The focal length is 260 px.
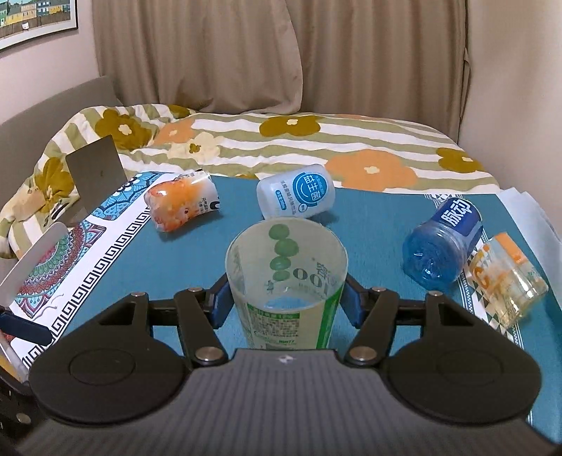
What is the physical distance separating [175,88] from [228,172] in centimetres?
92.9

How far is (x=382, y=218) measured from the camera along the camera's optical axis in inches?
11.91

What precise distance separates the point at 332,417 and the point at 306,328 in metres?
0.07

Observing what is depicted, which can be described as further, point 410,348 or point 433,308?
point 433,308

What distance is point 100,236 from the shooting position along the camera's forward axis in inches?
11.61

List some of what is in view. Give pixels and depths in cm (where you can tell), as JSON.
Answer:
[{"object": "green-and-white label", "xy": [286, 281], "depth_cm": 14.9}, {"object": "clear orange-printed cup", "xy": [506, 277]}, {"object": "blue cup", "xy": [443, 246], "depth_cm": 19.0}, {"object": "floral blanket", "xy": [281, 140], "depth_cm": 92.9}]

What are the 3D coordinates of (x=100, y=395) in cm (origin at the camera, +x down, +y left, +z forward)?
(3.7, 3.8, 3.4)

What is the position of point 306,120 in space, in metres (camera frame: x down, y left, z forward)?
(-0.406, -0.088, 1.033)

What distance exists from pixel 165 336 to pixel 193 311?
0.14 meters

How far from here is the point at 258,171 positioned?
78.3 centimetres

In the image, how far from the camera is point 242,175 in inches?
30.62

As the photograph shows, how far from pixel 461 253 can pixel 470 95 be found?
3.979ft

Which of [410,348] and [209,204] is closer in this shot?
[410,348]

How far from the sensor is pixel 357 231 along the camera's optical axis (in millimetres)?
285

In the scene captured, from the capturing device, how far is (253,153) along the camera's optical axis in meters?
0.88

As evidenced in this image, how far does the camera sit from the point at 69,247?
10.75 inches

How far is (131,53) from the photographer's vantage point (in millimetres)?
1137

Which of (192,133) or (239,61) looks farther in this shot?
(239,61)
